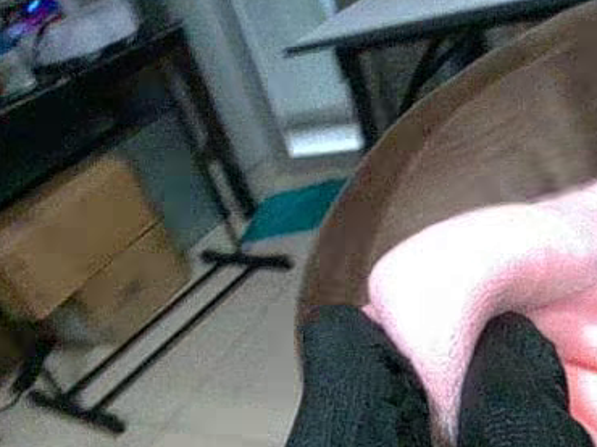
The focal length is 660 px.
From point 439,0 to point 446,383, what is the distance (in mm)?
898

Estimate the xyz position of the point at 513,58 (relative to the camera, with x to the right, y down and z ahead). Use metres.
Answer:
(0.203, -0.155, 0.613)

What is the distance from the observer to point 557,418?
6.4 centimetres

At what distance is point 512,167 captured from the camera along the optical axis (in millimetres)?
568

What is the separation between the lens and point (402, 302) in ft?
0.246

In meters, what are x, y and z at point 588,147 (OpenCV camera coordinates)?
(0.256, -0.067, 0.563)

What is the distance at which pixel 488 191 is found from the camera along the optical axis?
56.3cm

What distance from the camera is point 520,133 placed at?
22.67 inches

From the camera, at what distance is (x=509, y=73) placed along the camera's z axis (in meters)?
0.603

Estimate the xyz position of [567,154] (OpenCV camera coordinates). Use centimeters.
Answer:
(23.8, -6.2, 56.6)

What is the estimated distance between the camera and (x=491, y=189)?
564 mm

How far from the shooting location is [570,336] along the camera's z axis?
0.109m

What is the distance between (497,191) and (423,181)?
2.60 inches

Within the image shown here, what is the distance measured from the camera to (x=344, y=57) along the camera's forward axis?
96.0cm
